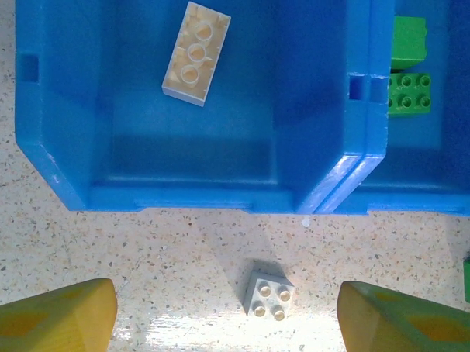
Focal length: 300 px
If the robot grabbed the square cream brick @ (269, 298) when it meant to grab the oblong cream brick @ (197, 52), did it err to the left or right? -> right
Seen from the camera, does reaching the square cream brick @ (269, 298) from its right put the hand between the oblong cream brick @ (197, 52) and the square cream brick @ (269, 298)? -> no
